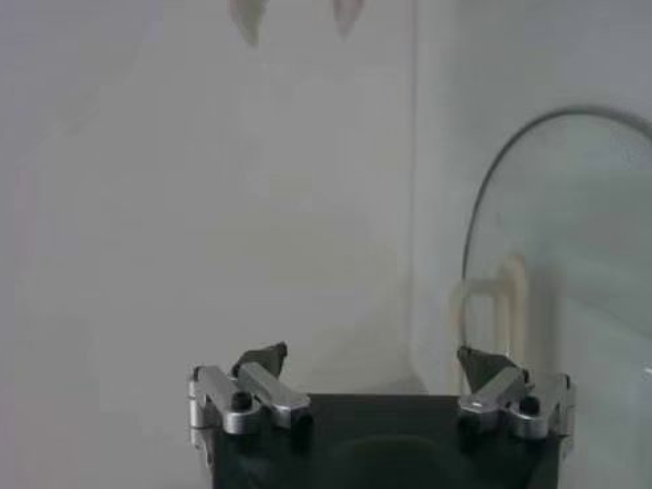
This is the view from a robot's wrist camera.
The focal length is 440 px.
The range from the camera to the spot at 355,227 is 59.0 cm.
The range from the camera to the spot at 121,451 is 65.2 cm.
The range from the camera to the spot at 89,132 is 54.3 cm.
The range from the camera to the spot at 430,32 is 47.5 cm.
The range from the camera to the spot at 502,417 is 14.8 cm.
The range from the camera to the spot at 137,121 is 54.3 cm.
